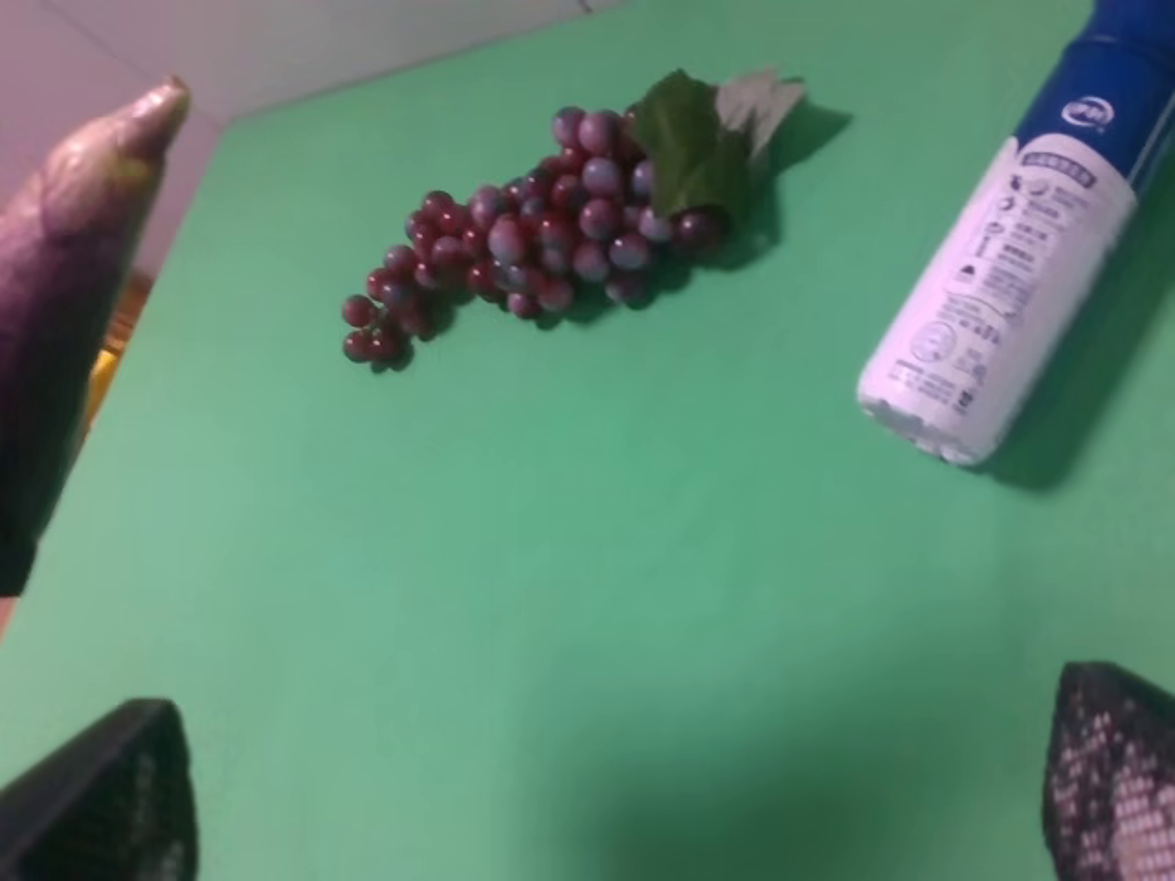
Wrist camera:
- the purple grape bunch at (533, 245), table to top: 64mm.
